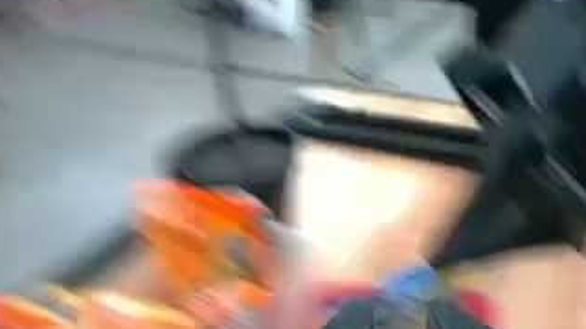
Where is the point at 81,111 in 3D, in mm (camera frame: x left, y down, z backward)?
(1222, -302, -3641)

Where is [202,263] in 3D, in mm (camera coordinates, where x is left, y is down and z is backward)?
(64, 72, -429)

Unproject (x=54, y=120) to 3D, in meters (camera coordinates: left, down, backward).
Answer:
(1.345, -0.241, -3.545)

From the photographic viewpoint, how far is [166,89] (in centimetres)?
389.7

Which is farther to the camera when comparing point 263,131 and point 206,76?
point 206,76

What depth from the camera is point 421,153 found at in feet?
2.45

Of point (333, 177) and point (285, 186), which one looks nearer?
point (285, 186)

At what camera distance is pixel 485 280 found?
1.704 ft

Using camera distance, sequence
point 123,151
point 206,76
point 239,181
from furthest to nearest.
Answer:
point 206,76 → point 123,151 → point 239,181

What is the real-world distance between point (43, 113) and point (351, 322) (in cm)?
388.1

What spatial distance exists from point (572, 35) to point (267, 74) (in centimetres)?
373.2

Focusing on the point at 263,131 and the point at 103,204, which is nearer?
the point at 263,131

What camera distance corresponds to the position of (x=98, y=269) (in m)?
0.56

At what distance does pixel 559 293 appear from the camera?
0.49 meters

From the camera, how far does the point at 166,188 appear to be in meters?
0.45

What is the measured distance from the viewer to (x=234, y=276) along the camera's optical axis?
42.6 cm

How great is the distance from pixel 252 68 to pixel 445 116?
3.34 meters

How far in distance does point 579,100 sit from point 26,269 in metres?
2.30

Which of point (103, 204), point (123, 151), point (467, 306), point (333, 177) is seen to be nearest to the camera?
point (467, 306)

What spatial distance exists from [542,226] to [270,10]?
4.85 m

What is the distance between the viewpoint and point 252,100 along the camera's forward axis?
11.717ft

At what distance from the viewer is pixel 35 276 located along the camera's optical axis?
2.20 meters

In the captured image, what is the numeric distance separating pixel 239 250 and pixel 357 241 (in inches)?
7.70
